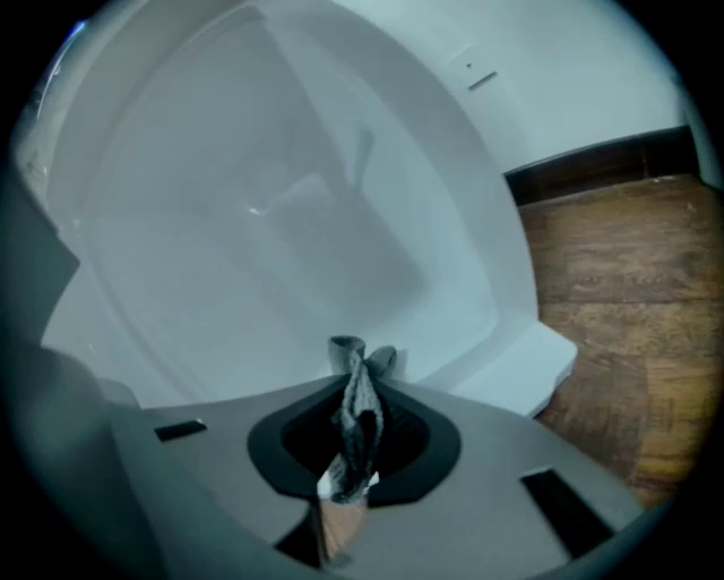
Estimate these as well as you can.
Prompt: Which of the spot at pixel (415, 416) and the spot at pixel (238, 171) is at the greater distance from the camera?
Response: The spot at pixel (238, 171)

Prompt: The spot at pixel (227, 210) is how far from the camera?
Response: Approx. 19.5 centimetres

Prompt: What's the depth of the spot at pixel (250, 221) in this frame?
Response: Approx. 20.4 centimetres

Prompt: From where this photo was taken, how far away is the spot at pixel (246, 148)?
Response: Approx. 17.1 centimetres

